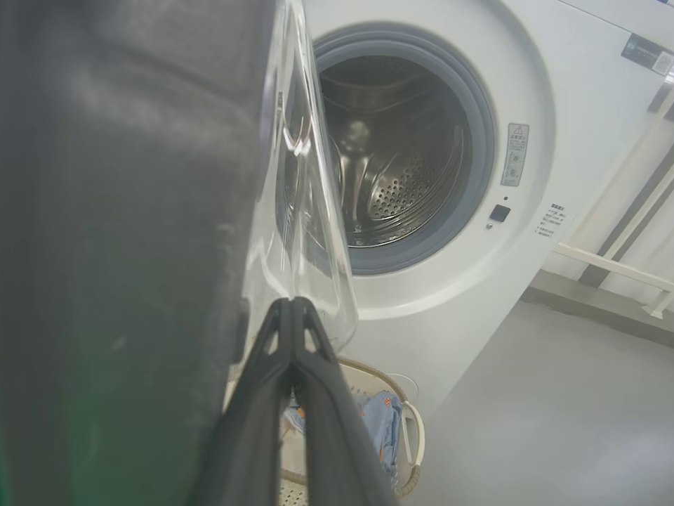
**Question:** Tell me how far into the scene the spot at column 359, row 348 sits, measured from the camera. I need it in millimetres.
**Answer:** 637 millimetres.

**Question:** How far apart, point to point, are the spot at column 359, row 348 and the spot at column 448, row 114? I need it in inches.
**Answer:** 16.0 inches.

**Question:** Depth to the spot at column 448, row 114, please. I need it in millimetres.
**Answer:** 483 millimetres.

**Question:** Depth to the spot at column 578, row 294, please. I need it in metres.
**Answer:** 1.601 metres.

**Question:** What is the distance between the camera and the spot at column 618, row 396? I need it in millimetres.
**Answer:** 1117 millimetres.

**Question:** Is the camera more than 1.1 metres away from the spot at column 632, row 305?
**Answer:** Yes.

